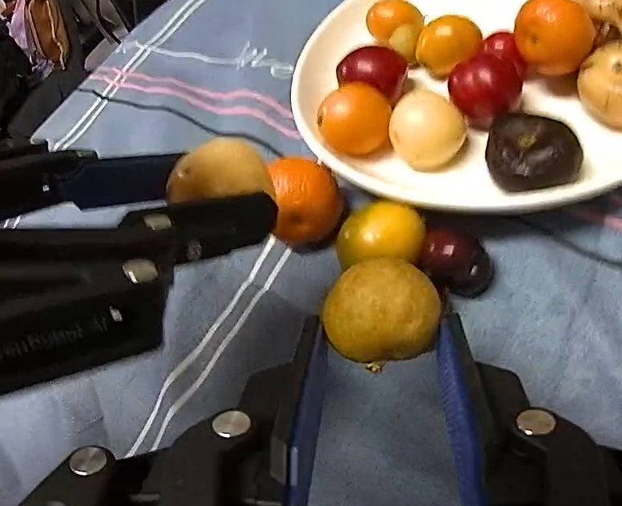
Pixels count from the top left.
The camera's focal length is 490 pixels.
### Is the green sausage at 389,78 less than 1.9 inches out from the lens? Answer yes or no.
No green sausage in view

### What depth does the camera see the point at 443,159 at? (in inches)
9 inches

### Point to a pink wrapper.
Can't see any pink wrapper

